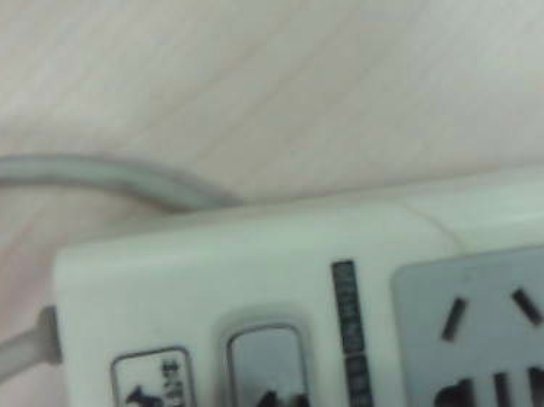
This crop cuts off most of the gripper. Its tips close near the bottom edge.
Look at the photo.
### How far forward along the gripper's axis does the power strip sit relative to the gripper's fingertips, in mm? Digits only.
23

### I need to line up with the power strip. How far sideways, in mm? Digits only. Use signs: + is right.
+44

